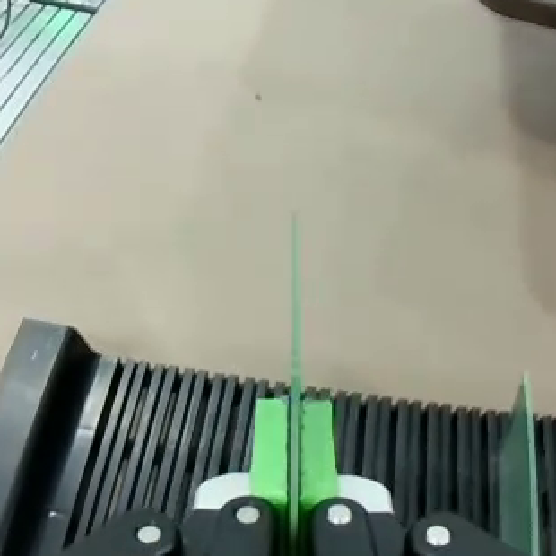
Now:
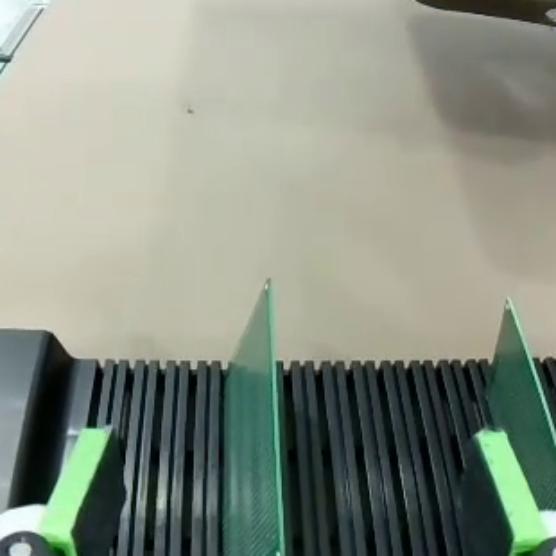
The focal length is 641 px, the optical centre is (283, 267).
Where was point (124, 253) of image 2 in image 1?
[168, 243]
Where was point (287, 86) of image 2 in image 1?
[363, 79]
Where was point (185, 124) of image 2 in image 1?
[252, 109]
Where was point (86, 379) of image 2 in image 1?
[105, 375]
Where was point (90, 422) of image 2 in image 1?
[102, 419]
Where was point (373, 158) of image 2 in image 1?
[438, 168]
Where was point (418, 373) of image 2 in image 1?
[433, 418]
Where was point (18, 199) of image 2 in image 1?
[74, 173]
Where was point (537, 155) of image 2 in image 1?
out of view
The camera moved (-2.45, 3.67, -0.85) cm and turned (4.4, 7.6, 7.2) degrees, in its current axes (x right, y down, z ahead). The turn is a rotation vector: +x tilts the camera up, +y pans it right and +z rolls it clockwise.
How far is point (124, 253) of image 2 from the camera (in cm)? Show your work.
In image 1: (168, 243)
Lens distortion: small
With the camera's turn undone = (168, 243) rotated by (-4.4, -7.6, -7.2) degrees = (79, 313)
Shift in y = 313 − 253 = 60 px
Pixels from centre = 313 − 267 = 46 px
Depth = (focal length × move down − pixels from centre × move ahead) ÷ shift = (641 × 3.67 − 46 × (-0.85)) ÷ 60 = (2352.47 − (-39.1)) ÷ 60 = 2391.57 ÷ 60 = 39.9 cm
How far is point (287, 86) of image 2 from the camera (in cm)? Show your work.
In image 1: (363, 79)
Lens distortion: too large to triangulate
Estimated depth ≈ 54.9 cm
